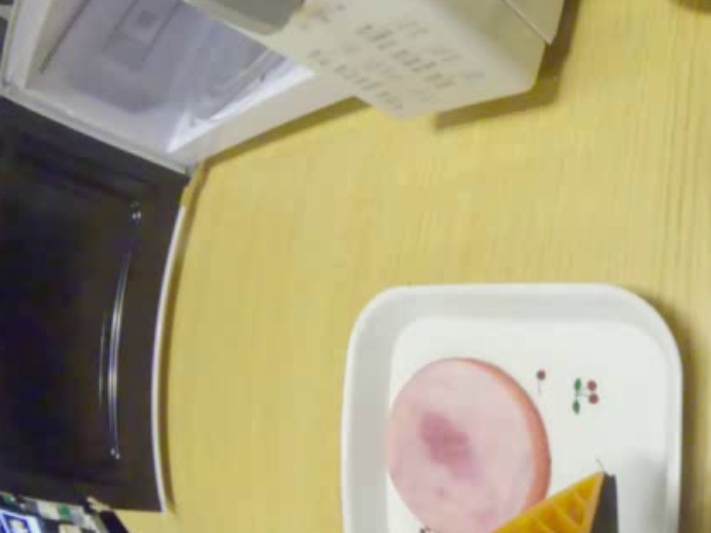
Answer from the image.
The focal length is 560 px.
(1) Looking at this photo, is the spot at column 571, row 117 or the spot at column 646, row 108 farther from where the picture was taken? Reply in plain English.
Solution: Of the spot at column 571, row 117 and the spot at column 646, row 108, the more distant from the viewpoint is the spot at column 571, row 117.
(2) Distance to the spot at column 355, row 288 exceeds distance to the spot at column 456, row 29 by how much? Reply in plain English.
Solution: Along the viewing axis, the spot at column 355, row 288 lies beyond the spot at column 456, row 29 by 11 cm.
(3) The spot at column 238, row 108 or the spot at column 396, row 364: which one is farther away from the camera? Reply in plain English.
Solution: Of the spot at column 238, row 108 and the spot at column 396, row 364, the camera is farther from the spot at column 238, row 108.
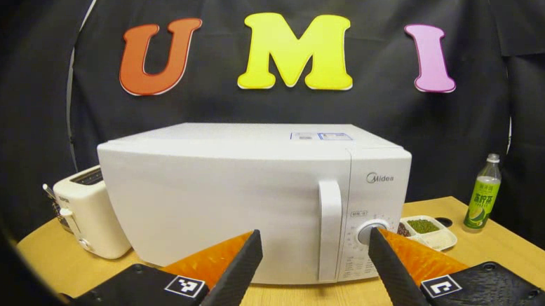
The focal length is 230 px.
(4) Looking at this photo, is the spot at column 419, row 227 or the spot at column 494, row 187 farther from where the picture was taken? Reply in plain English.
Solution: Of the spot at column 419, row 227 and the spot at column 494, row 187, the more distant from the viewpoint is the spot at column 419, row 227.
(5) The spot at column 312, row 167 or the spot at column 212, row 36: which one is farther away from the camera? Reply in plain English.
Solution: Of the spot at column 312, row 167 and the spot at column 212, row 36, the camera is farther from the spot at column 212, row 36.
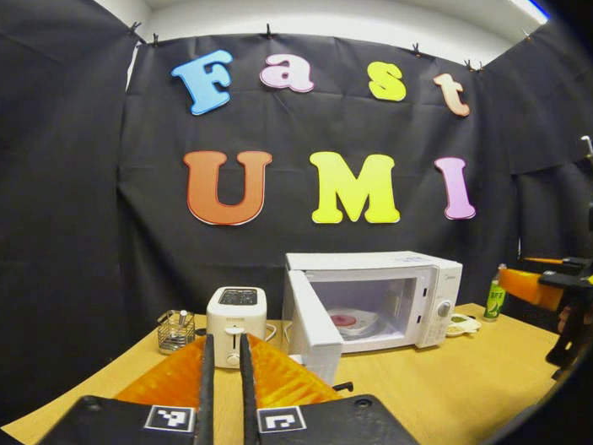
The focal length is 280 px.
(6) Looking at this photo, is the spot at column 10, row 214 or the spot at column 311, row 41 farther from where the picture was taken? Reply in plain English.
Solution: Of the spot at column 10, row 214 and the spot at column 311, row 41, the more distant from the viewpoint is the spot at column 311, row 41.
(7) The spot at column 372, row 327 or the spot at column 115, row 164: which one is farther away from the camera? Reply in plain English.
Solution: Of the spot at column 372, row 327 and the spot at column 115, row 164, the camera is farther from the spot at column 115, row 164.
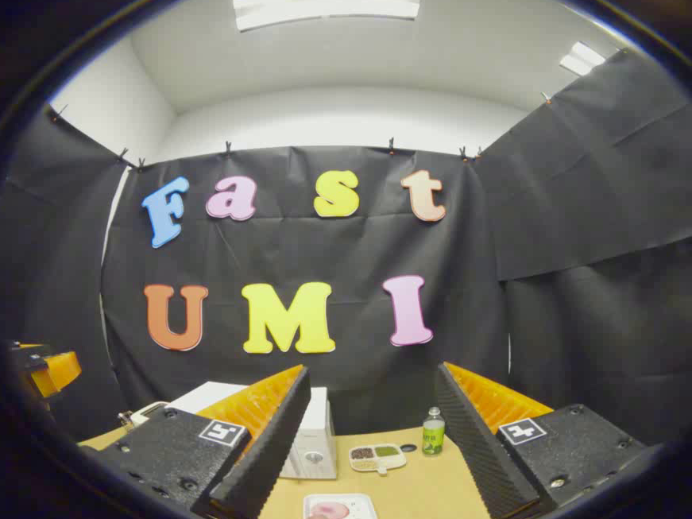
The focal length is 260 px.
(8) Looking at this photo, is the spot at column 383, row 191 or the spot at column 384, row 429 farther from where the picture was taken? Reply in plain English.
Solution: Of the spot at column 383, row 191 and the spot at column 384, row 429, the more distant from the viewpoint is the spot at column 383, row 191.
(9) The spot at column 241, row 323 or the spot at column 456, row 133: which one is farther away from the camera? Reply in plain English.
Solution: Of the spot at column 241, row 323 and the spot at column 456, row 133, the camera is farther from the spot at column 456, row 133.
